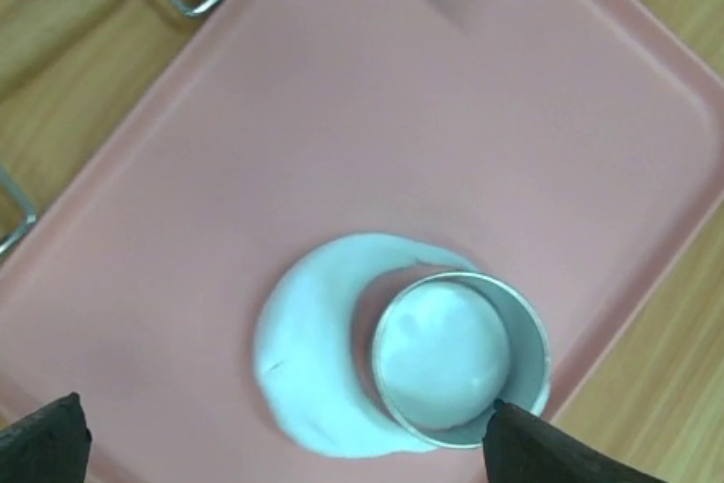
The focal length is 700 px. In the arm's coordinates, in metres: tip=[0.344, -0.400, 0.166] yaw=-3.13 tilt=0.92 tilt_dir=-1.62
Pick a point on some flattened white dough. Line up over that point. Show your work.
Flattened white dough: pixel (315, 350)
Where the gripper would land: (258, 385)
Gap right in the image ≈ 0.022 m
Gap up in the image ≈ 0.015 m
Image right, in the arm's axes = (cos(yaw), sin(yaw)) = (cos(-3.13), sin(-3.13)) = (-1.000, -0.012)
Image up, in the arm's axes = (-sin(yaw), cos(yaw)) = (0.012, -1.000)
Move = gap right × image right + gap up × image up = 0.022 × (-1.000, -0.012) + 0.015 × (0.012, -1.000) = (-0.022, -0.015) m
Goal = tip + move = (0.344, -0.400) + (-0.022, -0.015) = (0.322, -0.415) m
Length of the move = √((-0.022)² + (-0.015)²) = 0.027 m
Lined up before the move (within 0.02 m)? 0.027 ≥ 0.02, so no
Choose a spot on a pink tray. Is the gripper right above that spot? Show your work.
Pink tray: pixel (562, 150)
Where the gripper would land: (258, 385)
Gap right in the image ≈ 0.135 m
Gap up in the image ≈ 0.106 m
Image right, in the arm's axes = (cos(yaw), sin(yaw)) = (cos(-3.13), sin(-3.13)) = (-1.000, -0.012)
Image up, in the arm's axes = (-sin(yaw), cos(yaw)) = (0.012, -1.000)
Move = gap right × image right + gap up × image up = 0.135 × (-1.000, -0.012) + 0.106 × (0.012, -1.000) = (-0.134, -0.108) m
Goal = tip + move = (0.344, -0.400) + (-0.134, -0.108) = (0.210, -0.508) m
Length of the move = √((-0.134)² + (-0.108)²) = 0.172 m
Lined up (within 0.02 m)? 0.172 ≥ 0.02, so no
